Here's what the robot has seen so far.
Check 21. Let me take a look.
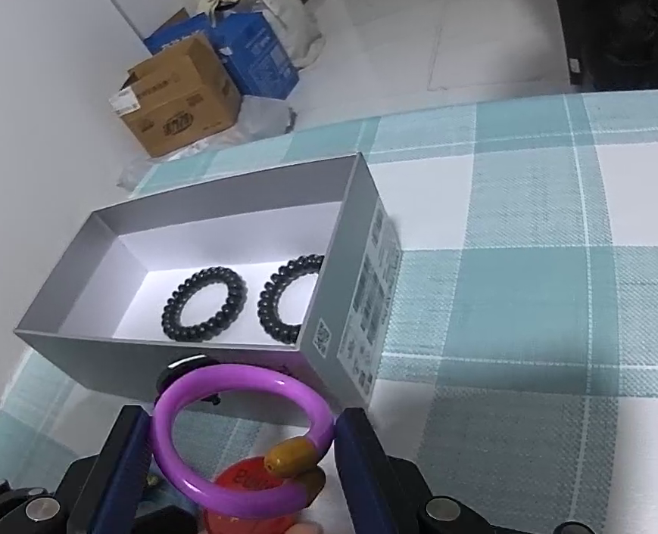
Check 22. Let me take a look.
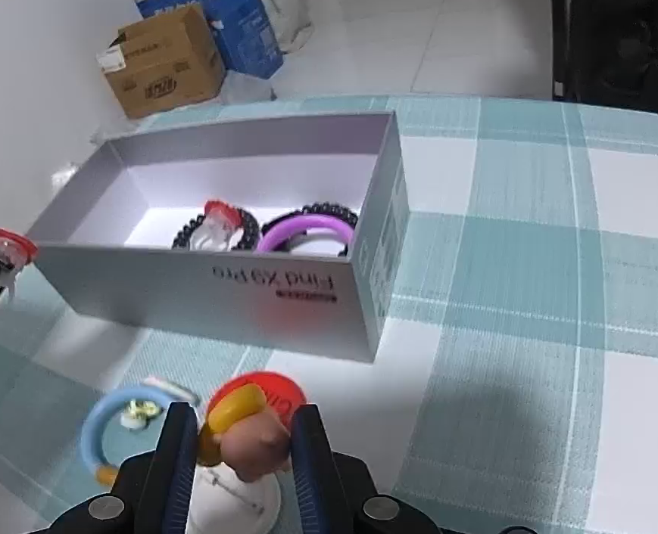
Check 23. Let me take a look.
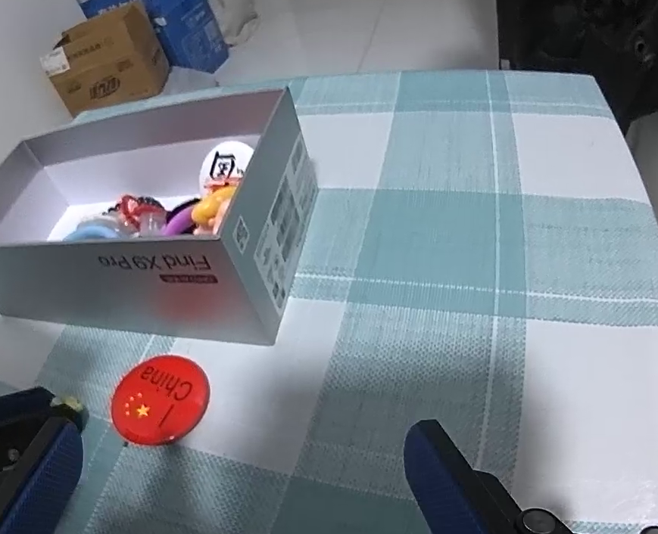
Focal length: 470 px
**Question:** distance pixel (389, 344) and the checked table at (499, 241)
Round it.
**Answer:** The vector from pixel (389, 344) to the checked table at (499, 241) has a length of 7 centimeters.

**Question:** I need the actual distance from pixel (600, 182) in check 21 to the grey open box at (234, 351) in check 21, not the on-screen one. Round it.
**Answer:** Going straight from pixel (600, 182) in check 21 to the grey open box at (234, 351) in check 21 covers 19 centimeters.

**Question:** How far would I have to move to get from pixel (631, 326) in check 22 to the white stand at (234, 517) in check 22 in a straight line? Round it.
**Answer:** In the real scene, pixel (631, 326) in check 22 and the white stand at (234, 517) in check 22 are separated by 18 centimeters, point to point.

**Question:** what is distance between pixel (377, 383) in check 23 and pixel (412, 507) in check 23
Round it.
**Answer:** From pixel (377, 383) in check 23 to pixel (412, 507) in check 23 it is 5 centimeters.

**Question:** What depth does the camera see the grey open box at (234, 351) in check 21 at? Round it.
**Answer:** The range from the camera to the grey open box at (234, 351) in check 21 is 14 centimeters.

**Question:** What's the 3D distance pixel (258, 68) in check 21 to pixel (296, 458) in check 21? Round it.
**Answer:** From pixel (258, 68) in check 21 to pixel (296, 458) in check 21 it is 132 centimeters.

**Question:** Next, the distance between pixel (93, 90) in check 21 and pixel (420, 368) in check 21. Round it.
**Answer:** Measured in 3D, the distance from pixel (93, 90) in check 21 to pixel (420, 368) in check 21 is 120 centimeters.

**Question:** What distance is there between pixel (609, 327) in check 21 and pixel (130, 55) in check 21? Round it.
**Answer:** Pixel (609, 327) in check 21 and pixel (130, 55) in check 21 are 137 centimeters apart.

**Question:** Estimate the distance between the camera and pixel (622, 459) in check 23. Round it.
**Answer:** The image puts pixel (622, 459) in check 23 at a depth of 13 centimeters.

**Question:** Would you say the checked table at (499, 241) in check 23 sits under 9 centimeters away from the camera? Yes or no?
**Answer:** no

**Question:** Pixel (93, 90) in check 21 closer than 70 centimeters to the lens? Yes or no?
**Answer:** no

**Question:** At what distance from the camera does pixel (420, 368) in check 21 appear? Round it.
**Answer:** The distance between the lens and pixel (420, 368) in check 21 is 18 centimeters.

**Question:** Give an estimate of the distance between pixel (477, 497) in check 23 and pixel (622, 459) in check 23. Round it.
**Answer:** Pixel (477, 497) in check 23 and pixel (622, 459) in check 23 are 9 centimeters apart.

